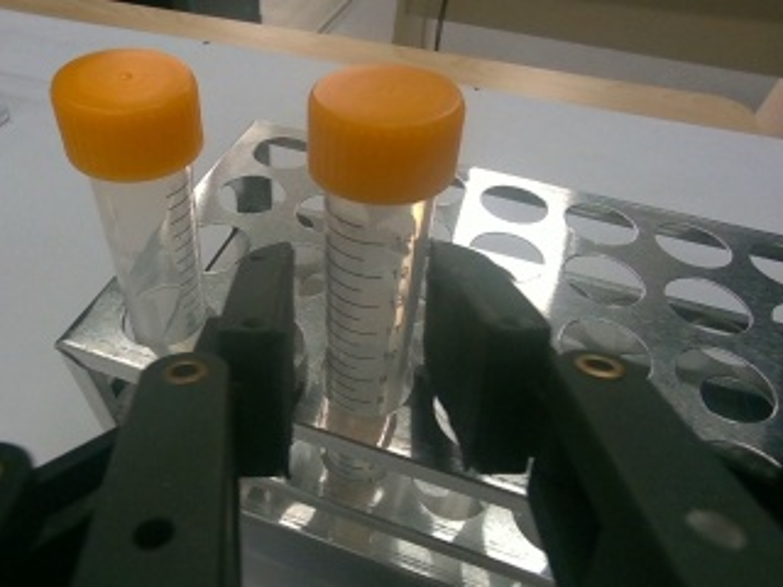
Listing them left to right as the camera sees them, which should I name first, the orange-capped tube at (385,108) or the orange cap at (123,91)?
the orange cap
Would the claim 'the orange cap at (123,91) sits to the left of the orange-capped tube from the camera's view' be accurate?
yes
